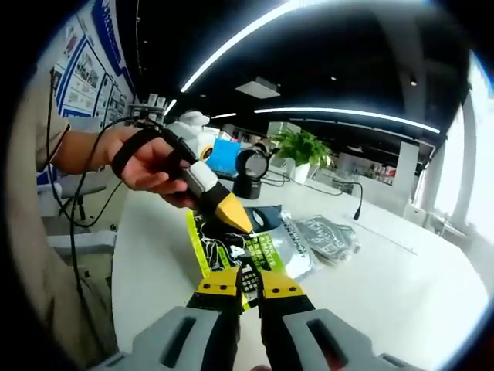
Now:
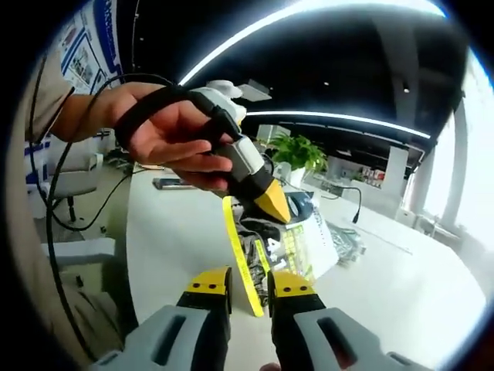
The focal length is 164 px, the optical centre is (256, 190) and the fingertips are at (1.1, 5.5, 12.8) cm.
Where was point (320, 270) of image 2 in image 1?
[297, 273]
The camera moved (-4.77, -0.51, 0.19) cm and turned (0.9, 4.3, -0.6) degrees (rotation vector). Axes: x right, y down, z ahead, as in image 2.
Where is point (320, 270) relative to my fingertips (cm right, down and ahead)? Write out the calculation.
Same point in image 1: (297, 273)
Lens distortion: too large to triangulate
Depth by eye ≈ 18.2 cm
Right of the camera ≈ 8.4 cm
Down from the camera ≈ 10.3 cm
From the fingertips = (right, down, depth) − fingertips = (8.4, 10.3, 18.2) − (1.1, 5.5, 12.8) = (7.3, 4.8, 5.4) cm
Would the fingertips close on that exact spot? no
